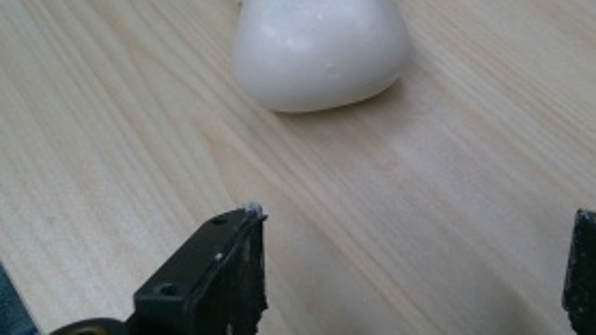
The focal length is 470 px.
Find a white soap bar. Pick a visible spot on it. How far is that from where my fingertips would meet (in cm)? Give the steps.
Where the fingertips would meet: at (406, 228), depth ≈ 11.2 cm
White soap bar: at (321, 46), depth ≈ 12.4 cm
Ahead = object depth − fingertip depth = 12.4 − 11.2 = 1.2 cm
Right of the fingertips ≈ -2.2 cm
Down from the fingertips ≈ -4.8 cm
Distance = √(ahead² + right² + down²) = √(1.2² + (-2.2)² + (-4.8)²) = 5.4 cm
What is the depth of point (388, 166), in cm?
14.1
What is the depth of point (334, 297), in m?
0.127
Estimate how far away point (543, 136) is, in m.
0.143
